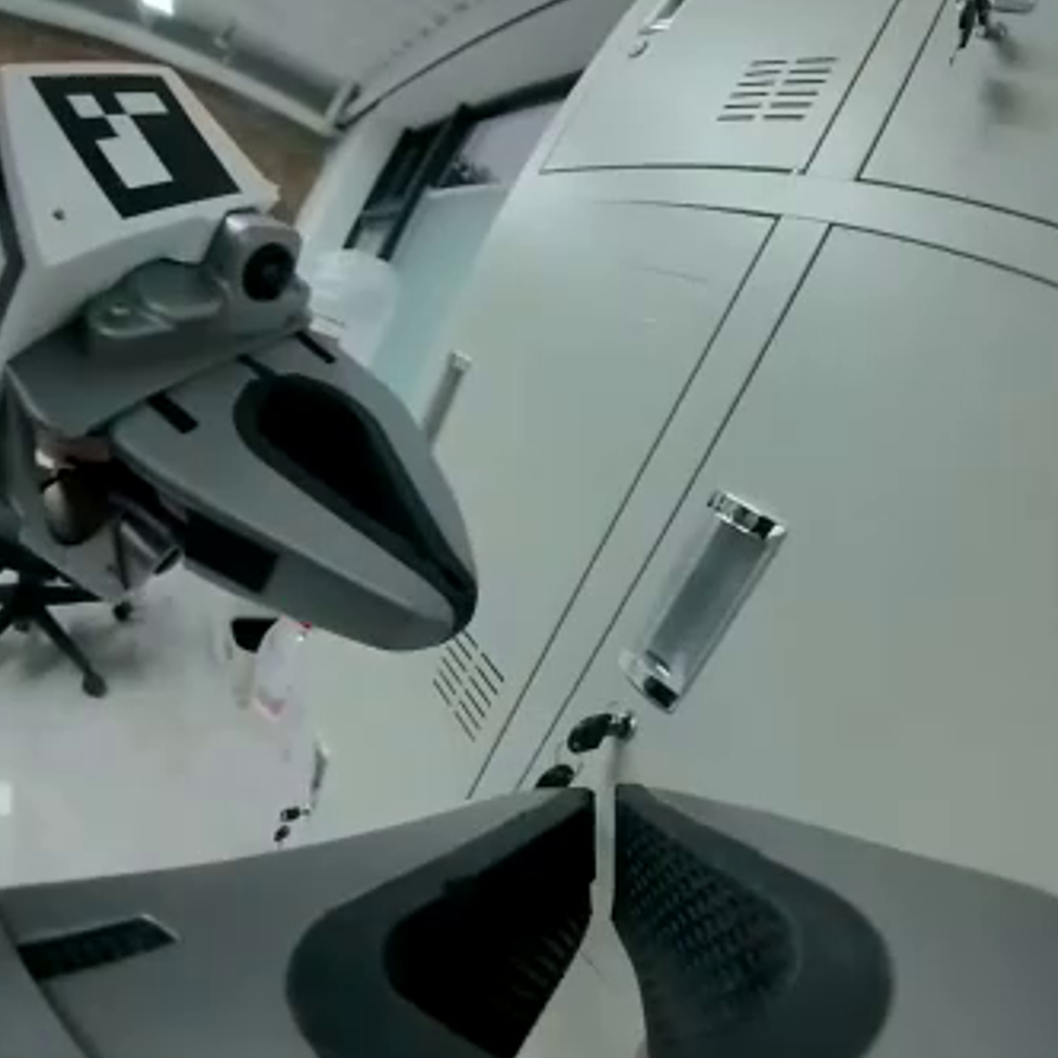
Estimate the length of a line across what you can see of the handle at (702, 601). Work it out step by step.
Actual size ≈ 11.2 cm
Edges: (651, 698), (755, 504)
Size in pixels = √((755 - 651)² + (698 - 504)²) = 220 px
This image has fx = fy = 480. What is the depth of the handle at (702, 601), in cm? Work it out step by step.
Depth = focal length · actual size / size in pixels = 480 · 11.2 / 220 = 24.4 cm
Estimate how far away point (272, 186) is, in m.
3.33
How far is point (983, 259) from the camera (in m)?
0.16
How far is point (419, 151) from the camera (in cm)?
303.0
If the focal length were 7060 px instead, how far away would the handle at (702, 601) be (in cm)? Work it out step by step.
Depth = focal length · actual size / size in pixels = 7060 · 11.2 / 220 = 359.4 cm
